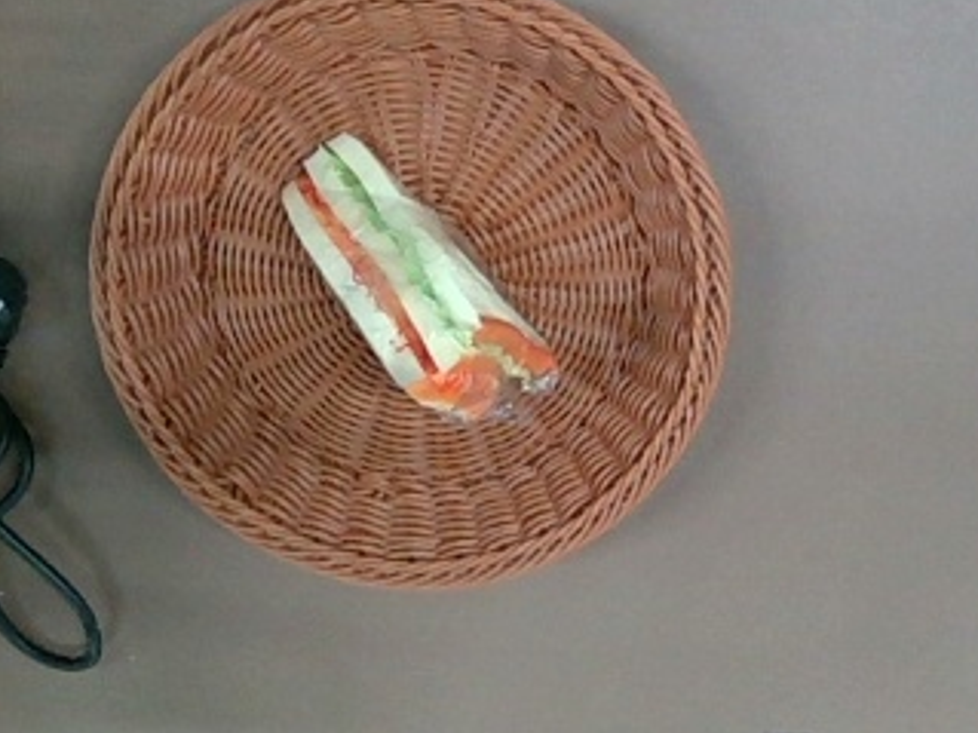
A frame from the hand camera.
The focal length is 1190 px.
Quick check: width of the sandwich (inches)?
Approximately 2.2 in.
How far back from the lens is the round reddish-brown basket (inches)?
Its depth is about 23.2 in.
